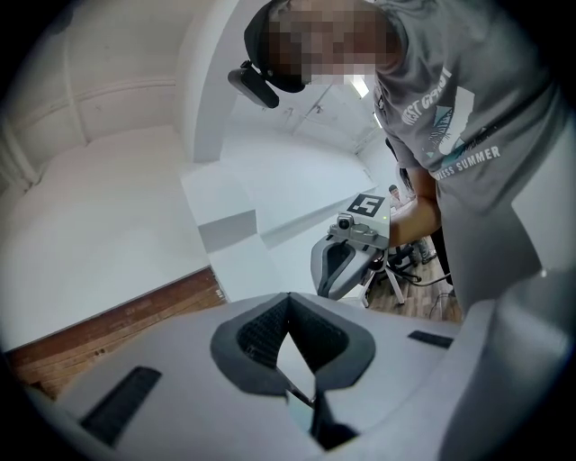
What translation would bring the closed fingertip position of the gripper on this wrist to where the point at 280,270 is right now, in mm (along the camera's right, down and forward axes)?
(-73, 303, 1014)

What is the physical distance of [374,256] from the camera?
0.177 metres

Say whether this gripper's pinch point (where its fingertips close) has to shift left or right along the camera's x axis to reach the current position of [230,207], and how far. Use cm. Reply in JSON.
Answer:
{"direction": "left", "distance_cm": 36.0}

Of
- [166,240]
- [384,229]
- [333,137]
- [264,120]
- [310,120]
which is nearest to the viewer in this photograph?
[384,229]

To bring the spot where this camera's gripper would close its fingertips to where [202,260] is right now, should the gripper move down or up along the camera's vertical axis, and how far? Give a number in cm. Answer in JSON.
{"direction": "down", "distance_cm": 14.7}

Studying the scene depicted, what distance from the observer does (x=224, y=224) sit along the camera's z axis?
0.767m

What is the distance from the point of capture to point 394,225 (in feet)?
0.843

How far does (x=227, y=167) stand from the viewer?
2.959 ft

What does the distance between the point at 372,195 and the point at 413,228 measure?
0.143 m

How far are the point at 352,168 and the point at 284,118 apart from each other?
2094mm

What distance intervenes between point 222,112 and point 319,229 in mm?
1457

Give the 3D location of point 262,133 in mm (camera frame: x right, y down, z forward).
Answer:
(-362, -1344, 1680)

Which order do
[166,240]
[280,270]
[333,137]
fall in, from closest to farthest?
[166,240] → [280,270] → [333,137]

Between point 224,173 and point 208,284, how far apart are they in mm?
784

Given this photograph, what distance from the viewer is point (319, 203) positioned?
1663 mm

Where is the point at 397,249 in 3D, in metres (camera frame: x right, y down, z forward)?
(1.286, 0.250, 1.342)

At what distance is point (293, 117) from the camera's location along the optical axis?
181.2 centimetres

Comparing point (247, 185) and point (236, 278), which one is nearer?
point (236, 278)

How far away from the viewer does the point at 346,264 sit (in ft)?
0.566

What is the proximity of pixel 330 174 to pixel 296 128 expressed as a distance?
3.271 ft

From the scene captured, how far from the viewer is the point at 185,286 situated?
0.741 m

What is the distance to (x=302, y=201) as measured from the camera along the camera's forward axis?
59.42 inches

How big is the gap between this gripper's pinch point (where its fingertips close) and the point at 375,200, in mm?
207

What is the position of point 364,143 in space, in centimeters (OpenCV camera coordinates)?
(233.1, -261.5, 346.1)

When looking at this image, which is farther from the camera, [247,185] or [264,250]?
[247,185]

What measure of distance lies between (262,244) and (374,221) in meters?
0.857

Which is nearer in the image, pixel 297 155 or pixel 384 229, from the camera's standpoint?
pixel 384 229
